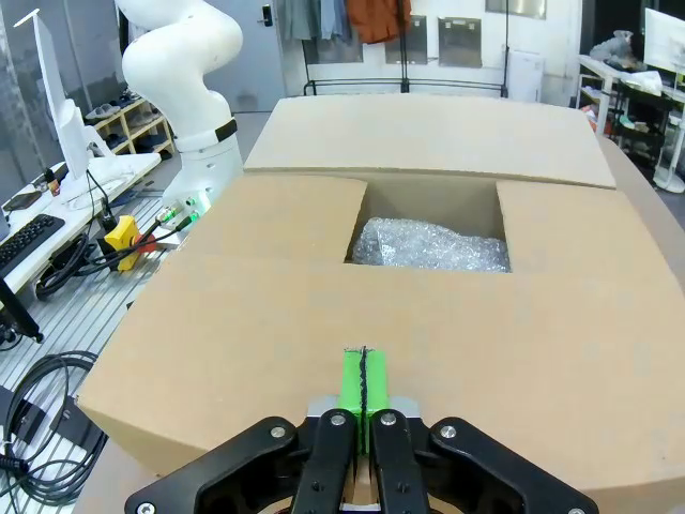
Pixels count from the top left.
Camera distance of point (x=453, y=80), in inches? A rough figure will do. 133 in
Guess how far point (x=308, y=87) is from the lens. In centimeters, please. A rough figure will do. 387 cm
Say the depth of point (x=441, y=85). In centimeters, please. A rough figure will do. 343 cm
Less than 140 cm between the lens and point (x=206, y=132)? Yes
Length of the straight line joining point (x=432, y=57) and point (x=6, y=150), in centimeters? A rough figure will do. 376 cm
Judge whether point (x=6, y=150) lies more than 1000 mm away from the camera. Yes
